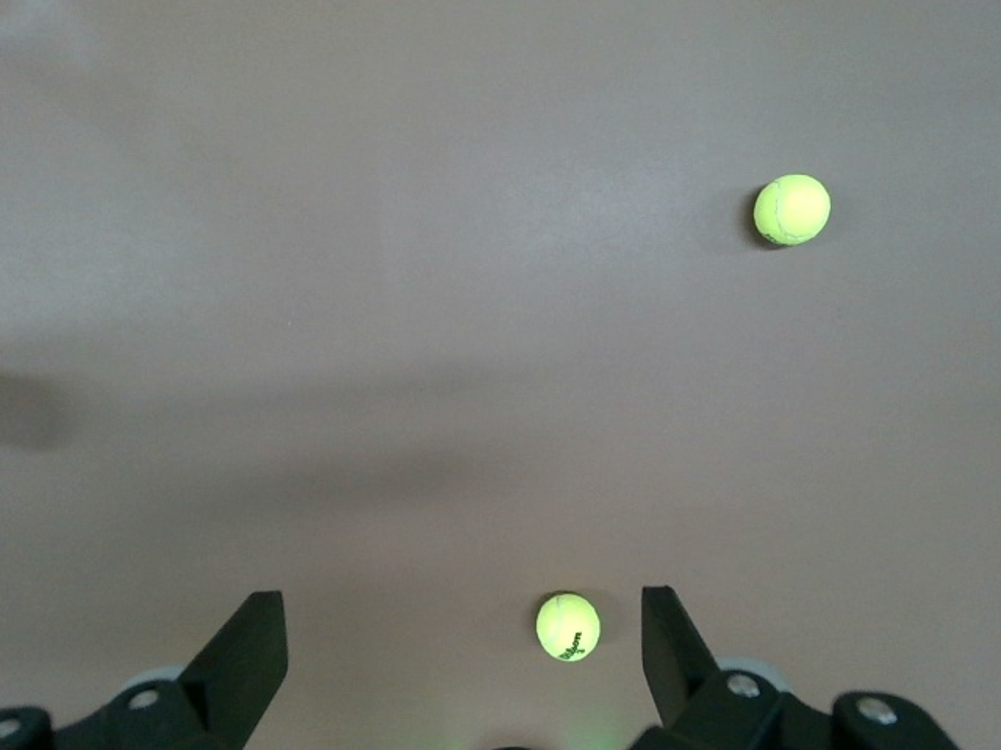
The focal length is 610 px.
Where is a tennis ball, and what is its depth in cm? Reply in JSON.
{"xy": [793, 202], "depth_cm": 56.2}
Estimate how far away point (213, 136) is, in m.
0.61
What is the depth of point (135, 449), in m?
0.67
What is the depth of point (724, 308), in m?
0.63
